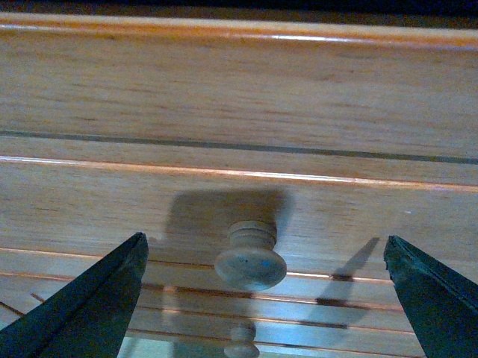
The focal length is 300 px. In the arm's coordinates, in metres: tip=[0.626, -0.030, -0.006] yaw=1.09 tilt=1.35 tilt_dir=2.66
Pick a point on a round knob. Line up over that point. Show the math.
Round knob: at (250, 262)
Spot straight below the gripper: (264, 245)
Offset right in the image: about -0.006 m
Offset up in the image: about -0.008 m
Image right, in the arm's axes = (cos(yaw), sin(yaw)) = (cos(1.09), sin(1.09)) = (0.462, 0.887)
Image up, in the arm's axes = (-sin(yaw), cos(yaw)) = (-0.887, 0.462)
Move = offset right * image right + offset up * image up = -0.006 * (0.462, 0.887) + (-0.008) * (-0.887, 0.462) = (0.004, -0.009) m
Goal = tip + move = (0.626, -0.030) + (0.004, -0.009) = (0.630, -0.039) m
Distance to move = sqrt(0.004^2 + (-0.009)^2) = 0.010 m
Lined up to begin with (within 0.02 m)? 0.010 < 0.02, so yes
